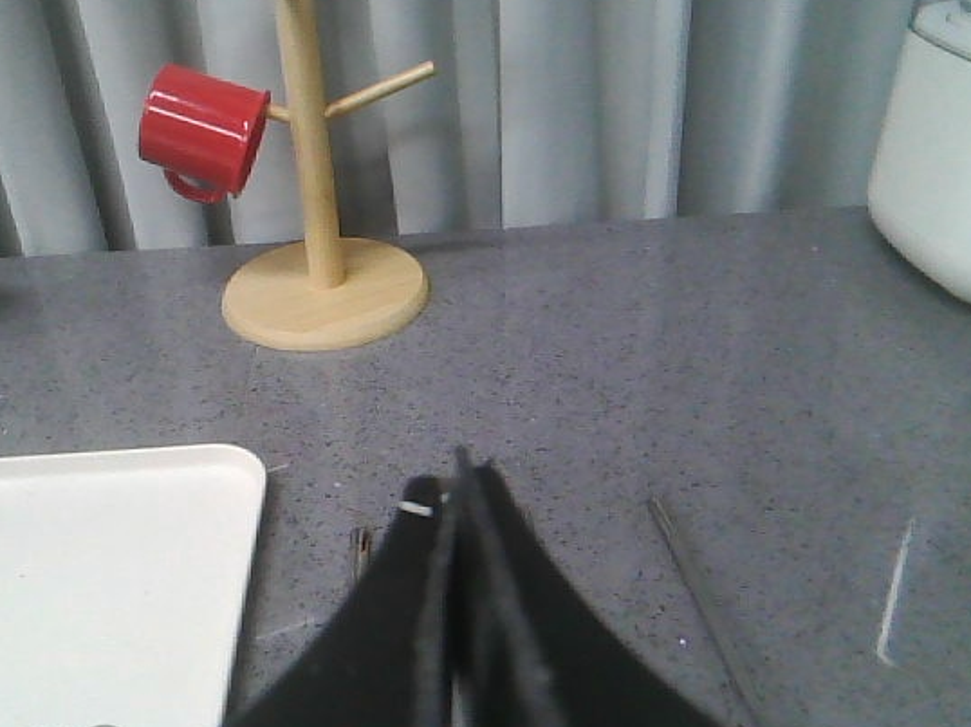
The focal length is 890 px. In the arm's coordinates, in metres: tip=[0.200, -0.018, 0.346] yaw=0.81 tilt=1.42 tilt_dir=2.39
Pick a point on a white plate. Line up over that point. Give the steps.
White plate: pixel (56, 594)
Spot straight below the gripper: below the picture
Offset right in the picture: about -0.206 m
Offset up in the picture: about 0.210 m
Picture right, in the arm's axes = (cos(yaw), sin(yaw)) = (cos(0.81), sin(0.81)) = (0.689, 0.724)
Picture up, in the arm's axes = (-sin(yaw), cos(yaw)) = (-0.724, 0.689)
Move = offset right * picture right + offset up * picture up = -0.206 * (0.689, 0.724) + 0.210 * (-0.724, 0.689) = (-0.294, -0.004) m
Target = tip + move = (0.200, -0.018) + (-0.294, -0.004) = (-0.094, -0.022) m
Distance to move = sqrt((-0.294)^2 + (-0.004)^2) = 0.294 m
Lined up already (within 0.02 m)? 0.294 >= 0.02, so no
